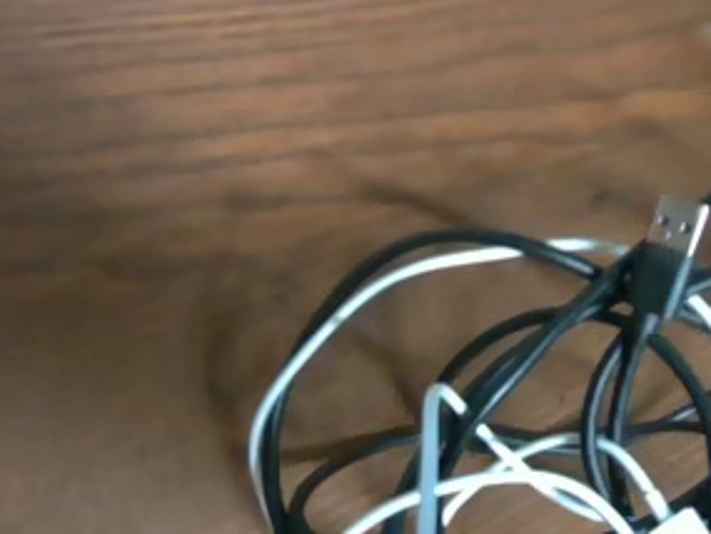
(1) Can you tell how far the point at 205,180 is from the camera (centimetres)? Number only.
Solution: 28.9
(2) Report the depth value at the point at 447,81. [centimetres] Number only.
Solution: 33.6
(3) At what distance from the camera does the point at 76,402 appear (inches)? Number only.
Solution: 9.9
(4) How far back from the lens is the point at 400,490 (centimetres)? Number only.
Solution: 26.3
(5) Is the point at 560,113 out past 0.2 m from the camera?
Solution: yes
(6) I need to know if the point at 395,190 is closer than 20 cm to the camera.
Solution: no
